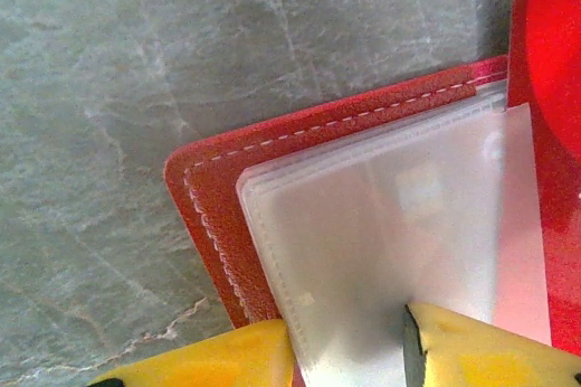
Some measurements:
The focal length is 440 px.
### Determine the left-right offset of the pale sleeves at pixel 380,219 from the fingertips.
0.6 cm to the right

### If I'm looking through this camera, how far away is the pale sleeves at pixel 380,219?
about 8.2 cm

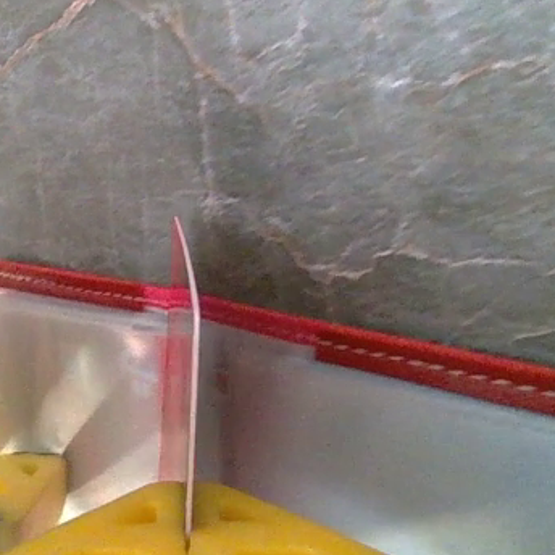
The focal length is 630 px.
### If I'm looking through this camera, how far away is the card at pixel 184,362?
about 12.4 cm

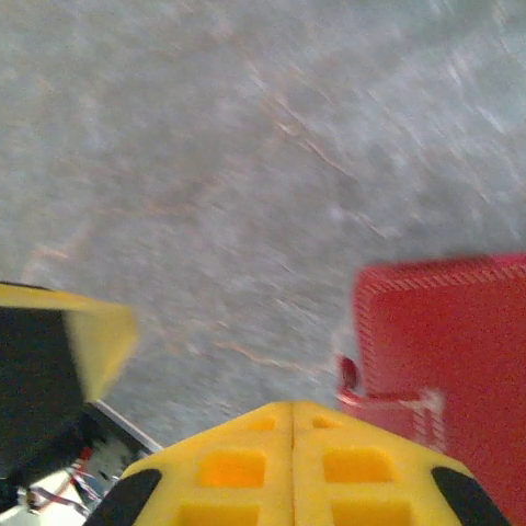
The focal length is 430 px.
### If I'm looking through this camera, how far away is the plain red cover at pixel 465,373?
about 14.0 cm

